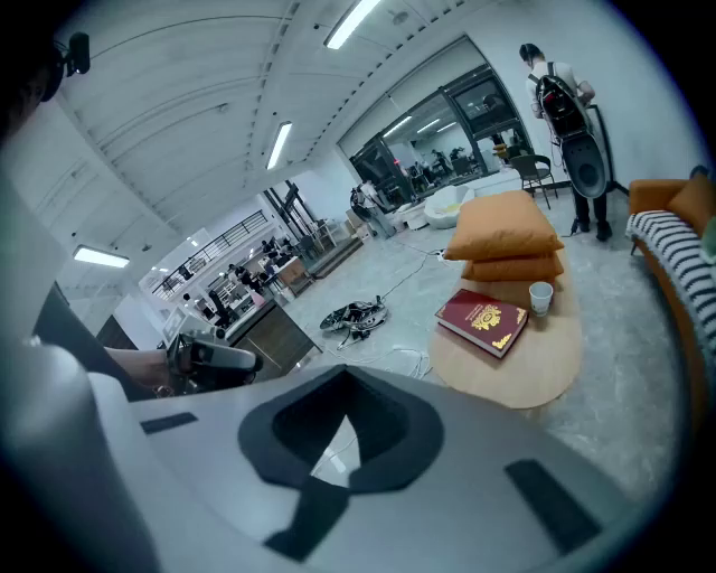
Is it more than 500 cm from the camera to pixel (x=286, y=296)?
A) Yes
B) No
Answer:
B
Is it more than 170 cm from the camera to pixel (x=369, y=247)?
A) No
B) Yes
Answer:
B
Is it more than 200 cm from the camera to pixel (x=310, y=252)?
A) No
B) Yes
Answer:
B
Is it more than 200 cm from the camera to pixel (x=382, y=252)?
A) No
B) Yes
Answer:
B
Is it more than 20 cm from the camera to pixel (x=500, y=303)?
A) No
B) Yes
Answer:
B
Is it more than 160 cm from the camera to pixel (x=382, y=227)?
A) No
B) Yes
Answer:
B
